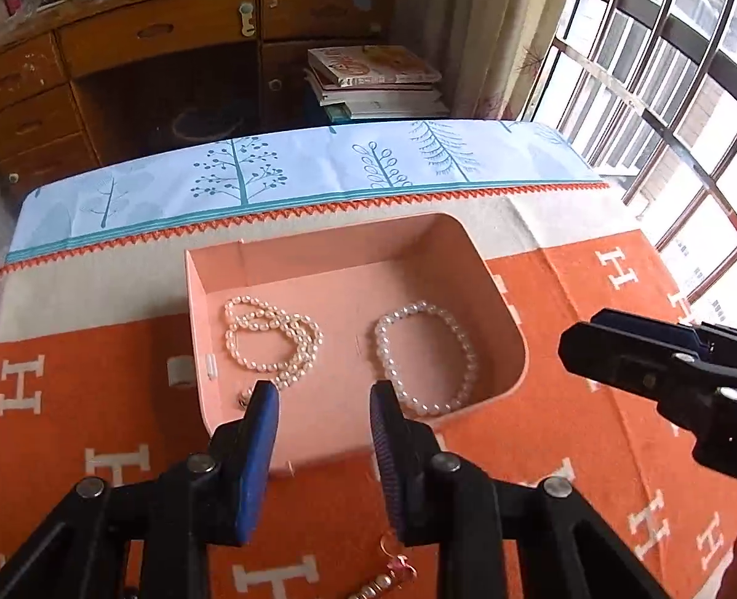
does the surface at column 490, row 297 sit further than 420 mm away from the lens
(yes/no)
no
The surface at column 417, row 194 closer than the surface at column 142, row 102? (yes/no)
yes
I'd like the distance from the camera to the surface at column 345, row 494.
190 mm
